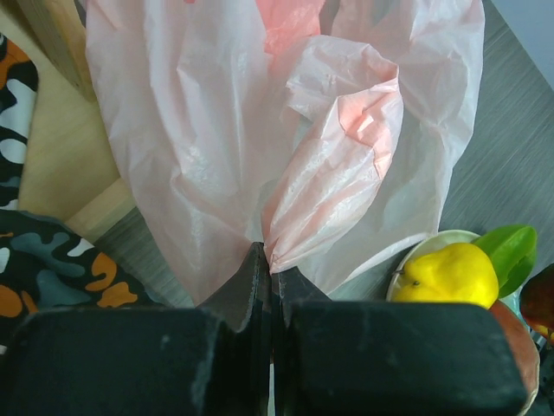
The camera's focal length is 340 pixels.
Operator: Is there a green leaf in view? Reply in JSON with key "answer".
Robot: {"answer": "yes"}
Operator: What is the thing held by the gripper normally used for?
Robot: It is normally used for carrying or holding items.
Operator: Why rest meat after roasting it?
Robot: Resting lets the juices settle back into the meat so it stays moist when cut.
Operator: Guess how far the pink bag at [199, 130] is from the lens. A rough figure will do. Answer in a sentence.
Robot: Measured from the camera, the pink bag at [199, 130] is 14 centimetres away.
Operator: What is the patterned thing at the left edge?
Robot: Camouflage-print fabric
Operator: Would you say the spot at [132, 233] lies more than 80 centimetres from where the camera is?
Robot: Nope.
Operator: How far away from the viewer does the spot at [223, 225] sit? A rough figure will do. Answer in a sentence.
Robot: Looking through the camera, the spot at [223, 225] is about 14 centimetres away.
